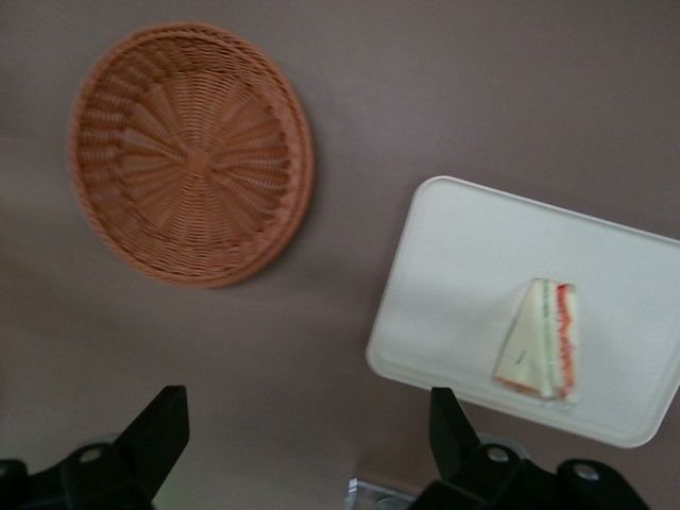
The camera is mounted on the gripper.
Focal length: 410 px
Let me know the depth of the basket at (191, 155). Give it in millimeters. 513
The sandwich at (542, 340): less than 1000 millimeters from camera? Yes or no? yes
Taking depth into account, what's the distance between the tray at (466, 267) and the sandwich at (542, 340)? Give it in millimeters. 133
The tray at (466, 267) is how far from the camera? Give it in millimeters. 508
